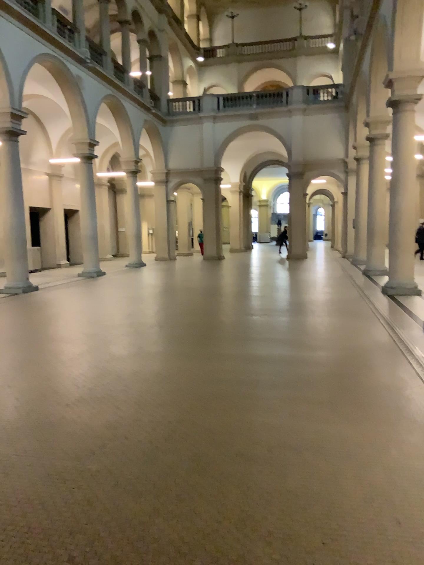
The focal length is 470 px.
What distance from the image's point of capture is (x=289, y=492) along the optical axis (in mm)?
2697

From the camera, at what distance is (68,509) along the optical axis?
2557 millimetres

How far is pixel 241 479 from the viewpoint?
9.33 ft

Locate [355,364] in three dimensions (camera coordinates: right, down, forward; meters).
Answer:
(1.53, 0.93, 4.97)

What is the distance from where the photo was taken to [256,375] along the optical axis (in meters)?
4.78

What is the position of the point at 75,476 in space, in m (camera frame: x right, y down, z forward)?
(-0.84, 1.24, 2.89)

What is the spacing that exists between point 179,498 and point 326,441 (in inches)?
47.3

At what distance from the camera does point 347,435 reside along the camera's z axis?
3400mm

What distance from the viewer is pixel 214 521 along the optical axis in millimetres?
2451

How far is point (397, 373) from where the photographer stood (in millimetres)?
4695

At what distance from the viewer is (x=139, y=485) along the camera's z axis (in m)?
2.78

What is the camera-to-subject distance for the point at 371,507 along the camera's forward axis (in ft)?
8.31

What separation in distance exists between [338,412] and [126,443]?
170 centimetres

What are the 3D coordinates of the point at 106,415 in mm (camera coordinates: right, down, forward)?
(-863, 1140, 3846)

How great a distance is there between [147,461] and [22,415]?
1.41 metres
